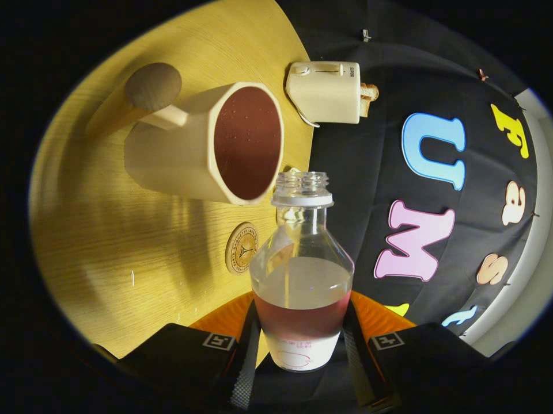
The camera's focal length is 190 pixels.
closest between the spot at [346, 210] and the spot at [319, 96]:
spot at [319, 96]
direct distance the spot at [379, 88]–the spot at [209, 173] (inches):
34.0
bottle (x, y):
[301, 270]
